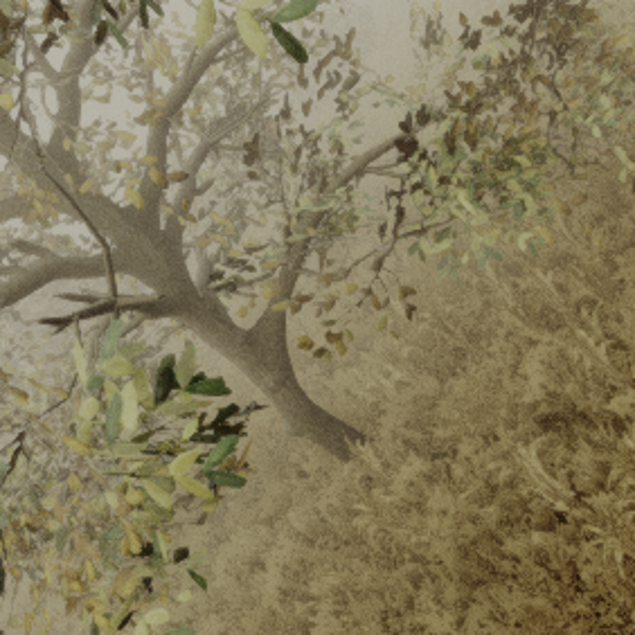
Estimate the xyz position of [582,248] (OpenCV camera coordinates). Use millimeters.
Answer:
(2072, -546, 5345)

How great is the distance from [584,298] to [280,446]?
12.9ft

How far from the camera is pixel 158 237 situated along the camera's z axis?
5984mm

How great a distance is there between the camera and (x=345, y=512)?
674cm

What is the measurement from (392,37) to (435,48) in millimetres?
15442

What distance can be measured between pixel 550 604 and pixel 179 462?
8.75 ft

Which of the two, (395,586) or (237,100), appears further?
(237,100)

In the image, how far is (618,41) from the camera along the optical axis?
461cm

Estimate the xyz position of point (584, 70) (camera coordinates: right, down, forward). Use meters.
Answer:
(1.99, -1.84, 4.91)

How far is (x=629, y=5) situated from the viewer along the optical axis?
8.38 meters

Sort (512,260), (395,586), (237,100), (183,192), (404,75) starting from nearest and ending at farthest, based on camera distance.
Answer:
(395,586), (183,192), (512,260), (237,100), (404,75)

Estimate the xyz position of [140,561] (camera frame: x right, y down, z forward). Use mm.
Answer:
(-595, 837, 2890)

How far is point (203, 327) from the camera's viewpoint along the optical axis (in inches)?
239

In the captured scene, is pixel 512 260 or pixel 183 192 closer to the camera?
pixel 183 192

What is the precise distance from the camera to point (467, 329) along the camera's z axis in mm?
6943

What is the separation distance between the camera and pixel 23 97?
12.4 ft

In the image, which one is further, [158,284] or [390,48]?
[390,48]

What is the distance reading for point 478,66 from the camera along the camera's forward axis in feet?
15.0

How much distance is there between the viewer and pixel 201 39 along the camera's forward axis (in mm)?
1864

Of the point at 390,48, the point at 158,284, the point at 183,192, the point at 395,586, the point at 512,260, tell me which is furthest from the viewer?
the point at 390,48

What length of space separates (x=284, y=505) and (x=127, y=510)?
17.8ft

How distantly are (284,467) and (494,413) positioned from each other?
319 cm

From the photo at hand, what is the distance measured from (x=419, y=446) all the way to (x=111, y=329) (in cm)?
476
